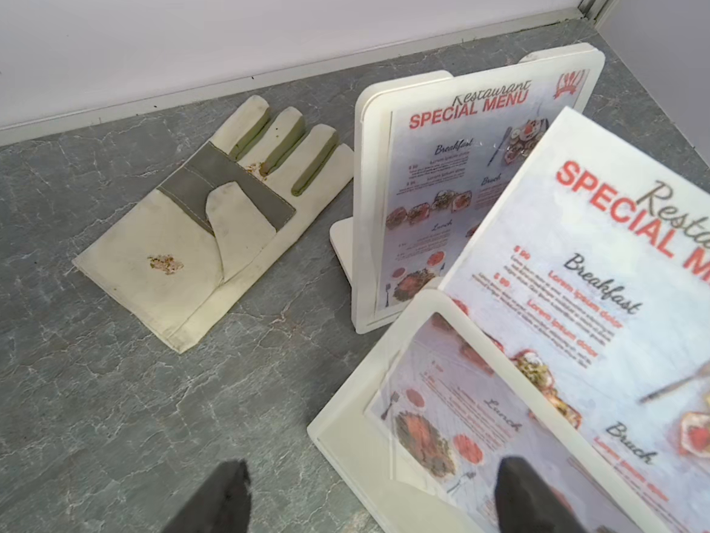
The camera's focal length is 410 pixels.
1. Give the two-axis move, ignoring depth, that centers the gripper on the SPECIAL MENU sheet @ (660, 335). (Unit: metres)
Right: 0.096 m, up: 0.005 m
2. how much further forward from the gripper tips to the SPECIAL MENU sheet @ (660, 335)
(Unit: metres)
0.045 m
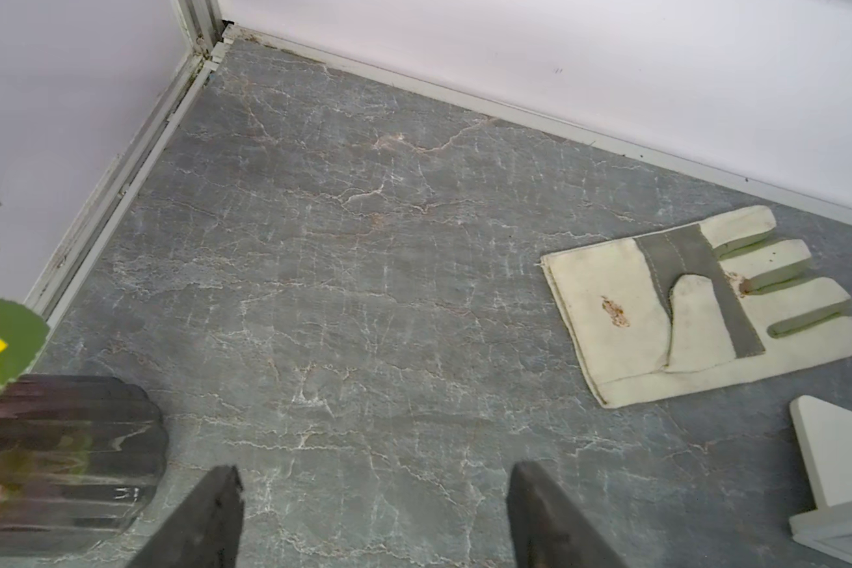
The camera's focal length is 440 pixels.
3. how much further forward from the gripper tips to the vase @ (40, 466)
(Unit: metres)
0.104 m
